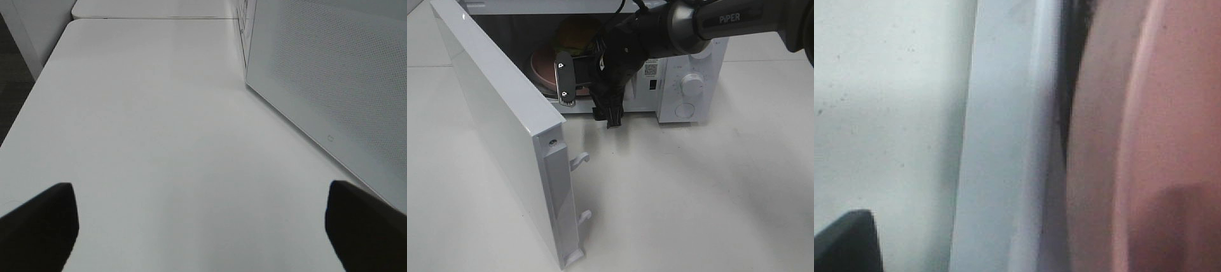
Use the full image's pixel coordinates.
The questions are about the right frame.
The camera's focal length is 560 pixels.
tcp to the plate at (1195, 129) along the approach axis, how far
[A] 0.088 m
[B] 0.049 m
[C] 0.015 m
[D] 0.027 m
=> D
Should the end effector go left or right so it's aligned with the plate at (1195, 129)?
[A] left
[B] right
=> B
